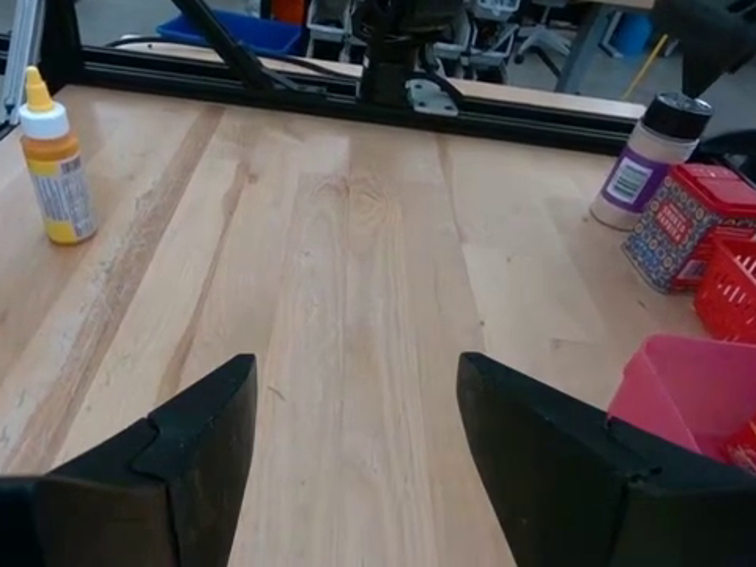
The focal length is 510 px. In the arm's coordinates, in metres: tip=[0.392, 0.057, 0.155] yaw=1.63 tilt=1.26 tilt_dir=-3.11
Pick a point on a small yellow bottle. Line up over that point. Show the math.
Small yellow bottle: pixel (49, 142)
Spot straight below the gripper: below the picture
Offset right in the picture ~ -0.169 m
Offset up in the picture ~ 0.232 m
Picture right, in the arm's axes = (cos(yaw), sin(yaw)) = (cos(1.63), sin(1.63)) = (-0.059, 0.998)
Picture up, in the arm's axes = (-sin(yaw), cos(yaw)) = (-0.998, -0.059)
Move = offset right * picture right + offset up * picture up = -0.169 * (-0.059, 0.998) + 0.232 * (-0.998, -0.059) = (-0.222, -0.182) m
Target = tip + move = (0.392, 0.057) + (-0.222, -0.182) = (0.170, -0.125) m
Distance to move = sqrt((-0.222)**2 + (-0.182)**2) = 0.287 m
Lined up before moving (within 0.02 m)? 0.287 >= 0.02, so no
